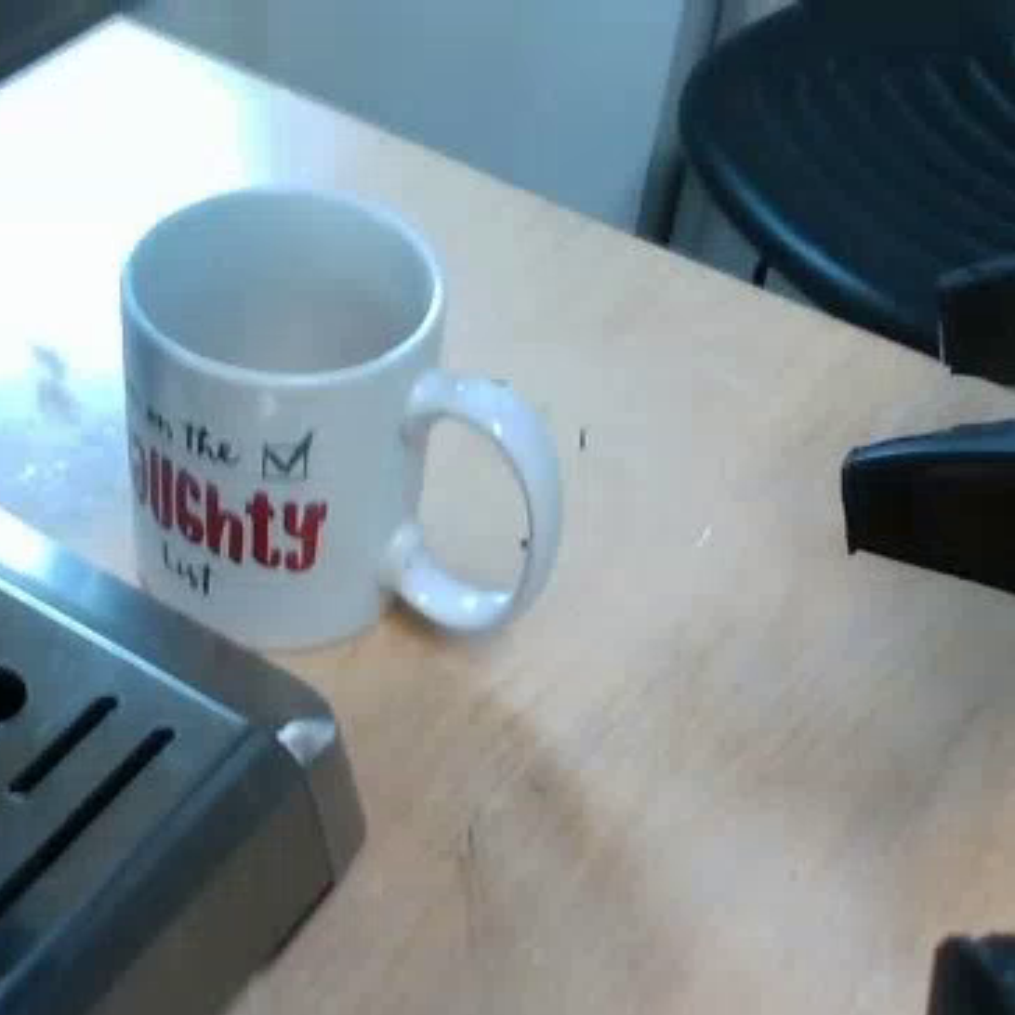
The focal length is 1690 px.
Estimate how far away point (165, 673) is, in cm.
37.9
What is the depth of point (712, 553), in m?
0.503
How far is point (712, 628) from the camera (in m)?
0.482
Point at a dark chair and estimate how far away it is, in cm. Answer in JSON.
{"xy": [893, 115], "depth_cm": 103.2}
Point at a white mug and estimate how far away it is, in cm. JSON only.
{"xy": [280, 422], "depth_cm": 39.9}
